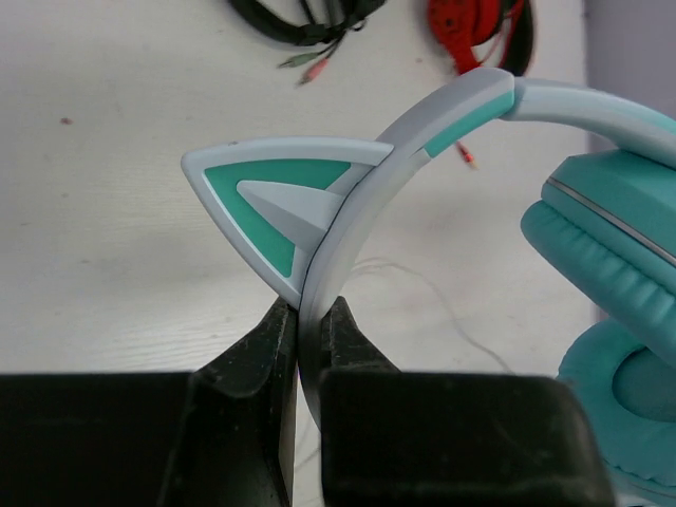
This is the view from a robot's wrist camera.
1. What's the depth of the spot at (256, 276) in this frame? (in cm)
It's 40.2 cm away.
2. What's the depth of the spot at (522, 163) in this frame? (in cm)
It's 63.2 cm away.
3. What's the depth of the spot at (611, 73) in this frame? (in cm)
It's 72.8 cm away.
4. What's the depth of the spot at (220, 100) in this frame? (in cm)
It's 38.2 cm away.
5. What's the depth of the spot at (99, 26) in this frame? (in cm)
It's 32.9 cm away.
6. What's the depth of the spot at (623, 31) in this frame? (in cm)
It's 70.8 cm away.
